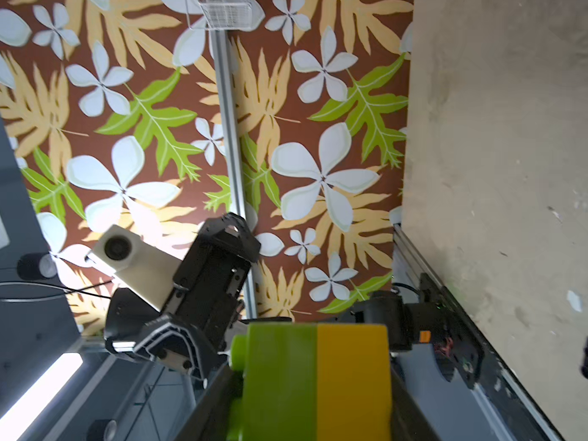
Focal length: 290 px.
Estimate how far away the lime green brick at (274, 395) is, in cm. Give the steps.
Actual size ≈ 1.9 cm
Edges: (242, 395), (315, 396)
Apparent size = √((315 − 242)² + (396 − 395)²) = 73 px
Distance = focal length × actual size ÷ apparent size = 290 × 1.9 ÷ 73 = 7.5 cm
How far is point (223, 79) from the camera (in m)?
0.619
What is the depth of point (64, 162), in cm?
69.0
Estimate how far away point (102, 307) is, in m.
0.833
